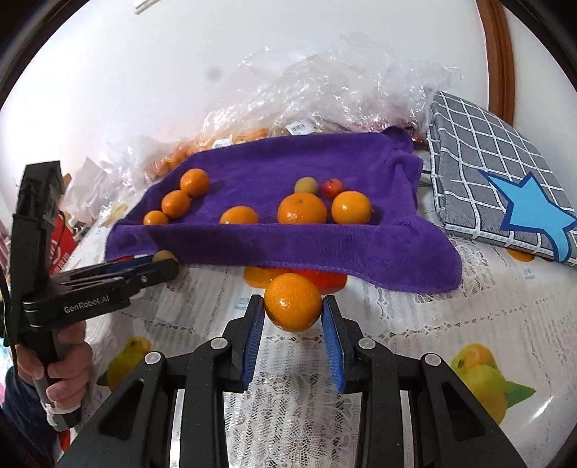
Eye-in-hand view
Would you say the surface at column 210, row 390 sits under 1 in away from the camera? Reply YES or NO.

NO

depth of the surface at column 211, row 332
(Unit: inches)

Approximately 5.7 in.

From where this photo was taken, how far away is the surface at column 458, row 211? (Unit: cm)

15.0 cm or so.

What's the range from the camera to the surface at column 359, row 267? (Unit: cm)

It's roughly 14.8 cm from the lens.

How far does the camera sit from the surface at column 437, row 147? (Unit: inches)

I'd say 8.8 in.

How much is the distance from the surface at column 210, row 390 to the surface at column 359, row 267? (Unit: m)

That's roughly 0.122 m.

